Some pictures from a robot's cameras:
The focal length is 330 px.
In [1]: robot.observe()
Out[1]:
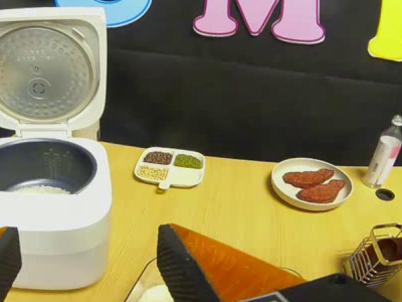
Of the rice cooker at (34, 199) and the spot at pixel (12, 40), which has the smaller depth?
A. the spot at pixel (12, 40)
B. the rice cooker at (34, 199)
B
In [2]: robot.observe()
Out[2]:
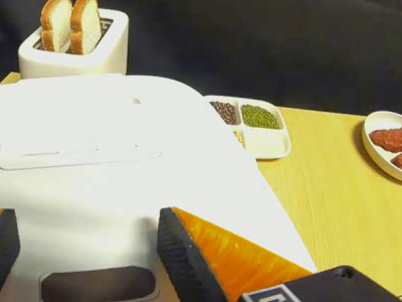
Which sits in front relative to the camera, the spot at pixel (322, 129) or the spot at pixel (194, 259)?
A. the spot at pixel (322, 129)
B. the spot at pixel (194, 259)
B
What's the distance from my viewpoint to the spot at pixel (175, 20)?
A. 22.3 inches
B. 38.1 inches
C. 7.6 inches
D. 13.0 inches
A
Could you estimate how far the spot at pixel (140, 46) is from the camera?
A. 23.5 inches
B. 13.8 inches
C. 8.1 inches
A
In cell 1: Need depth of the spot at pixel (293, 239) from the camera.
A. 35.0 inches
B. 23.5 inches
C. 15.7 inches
B
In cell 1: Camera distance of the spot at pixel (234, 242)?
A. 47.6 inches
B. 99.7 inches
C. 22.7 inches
C
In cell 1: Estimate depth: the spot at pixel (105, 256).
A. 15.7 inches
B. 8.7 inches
A
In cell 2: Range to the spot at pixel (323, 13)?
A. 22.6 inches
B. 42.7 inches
A
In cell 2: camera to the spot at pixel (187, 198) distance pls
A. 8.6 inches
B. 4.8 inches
A
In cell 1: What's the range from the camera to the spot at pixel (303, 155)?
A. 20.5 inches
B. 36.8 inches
B
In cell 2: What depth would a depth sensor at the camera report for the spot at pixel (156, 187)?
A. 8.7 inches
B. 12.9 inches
A
